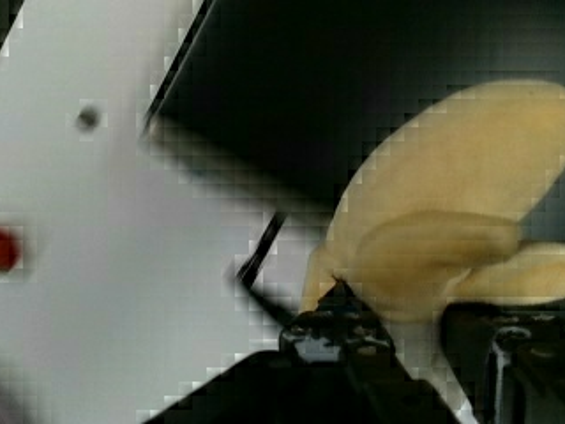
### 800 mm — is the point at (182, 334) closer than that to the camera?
yes

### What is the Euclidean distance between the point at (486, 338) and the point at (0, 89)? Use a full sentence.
The point at (0, 89) lies at a distance from the point at (486, 338) of about 514 mm.

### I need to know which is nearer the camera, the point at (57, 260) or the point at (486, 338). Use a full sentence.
Of the two, the point at (57, 260) and the point at (486, 338), the one nearest the camera is the point at (486, 338).

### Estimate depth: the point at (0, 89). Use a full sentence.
The z-distance from the camera to the point at (0, 89) is 515 mm.

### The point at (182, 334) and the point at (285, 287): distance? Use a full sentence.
The point at (285, 287) lies at a distance from the point at (182, 334) of about 105 mm.

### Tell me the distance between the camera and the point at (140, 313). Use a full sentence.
The distance from the camera to the point at (140, 313) is 512 mm.

